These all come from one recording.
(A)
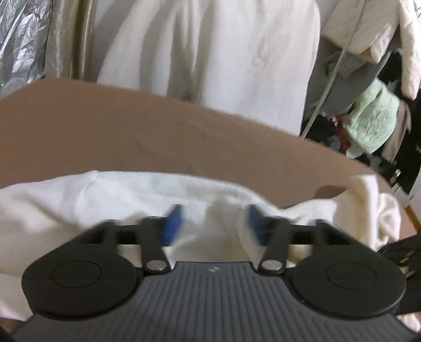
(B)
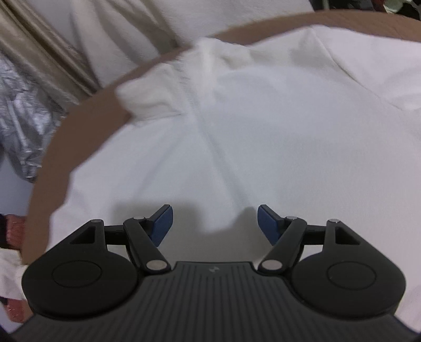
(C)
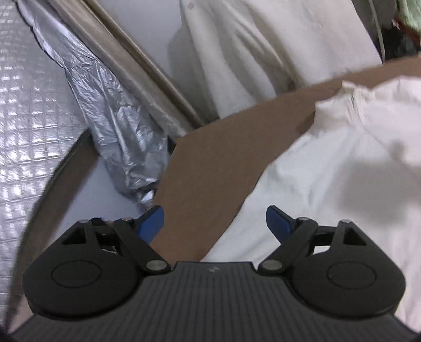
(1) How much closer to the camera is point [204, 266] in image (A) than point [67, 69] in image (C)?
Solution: 598 millimetres
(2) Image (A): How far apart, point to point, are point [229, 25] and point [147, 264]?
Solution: 625 millimetres
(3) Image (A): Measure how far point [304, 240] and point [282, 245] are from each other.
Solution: 19 millimetres
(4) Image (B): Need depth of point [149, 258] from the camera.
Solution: 67 millimetres
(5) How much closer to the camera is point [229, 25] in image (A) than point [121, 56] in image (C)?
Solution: 351 millimetres
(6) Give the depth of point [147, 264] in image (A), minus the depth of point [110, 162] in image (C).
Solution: -773 millimetres
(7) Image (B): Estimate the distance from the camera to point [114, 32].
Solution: 438 millimetres
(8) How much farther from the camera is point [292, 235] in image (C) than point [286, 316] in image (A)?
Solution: 41 millimetres
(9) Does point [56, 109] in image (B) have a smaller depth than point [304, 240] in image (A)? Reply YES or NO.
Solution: NO
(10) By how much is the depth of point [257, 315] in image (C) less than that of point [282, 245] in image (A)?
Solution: 36 millimetres
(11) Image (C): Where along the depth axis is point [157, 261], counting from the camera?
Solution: 67 millimetres
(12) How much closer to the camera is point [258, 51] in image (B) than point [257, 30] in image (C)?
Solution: 297 millimetres
